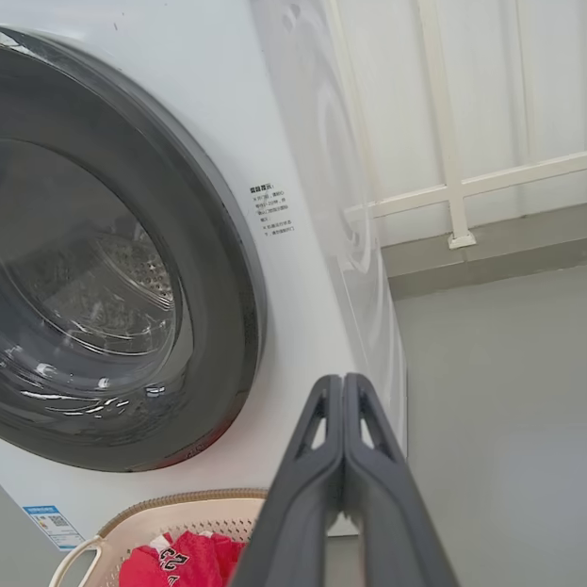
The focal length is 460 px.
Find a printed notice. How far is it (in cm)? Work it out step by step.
Position in the image: (271, 202)
Opposite edges: (266, 184), (280, 234)
Size in pixels = sqrt((280 - 266)^2 + (234 - 184)^2) = 52 px
True size: about 4.6 cm
Depth = focal length * true size / size in pixels = 460 * 4.6 / 52 = 40.7 cm
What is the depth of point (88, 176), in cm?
46.2
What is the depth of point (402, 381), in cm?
89.7
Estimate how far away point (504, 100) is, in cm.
122.1
